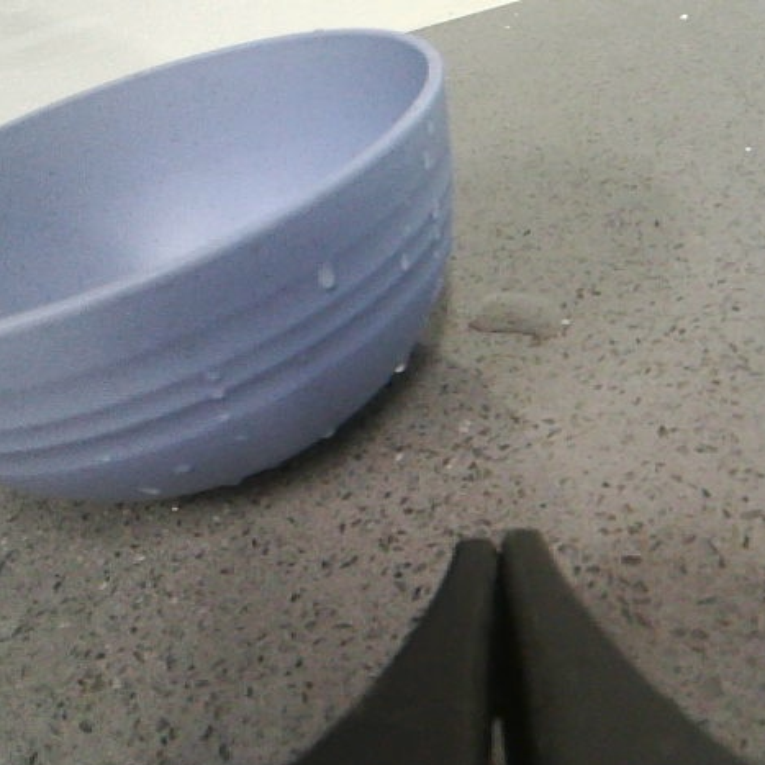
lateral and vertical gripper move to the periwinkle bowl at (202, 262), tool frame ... 47 mm left; 44 mm up.
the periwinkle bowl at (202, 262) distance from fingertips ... 69 mm.
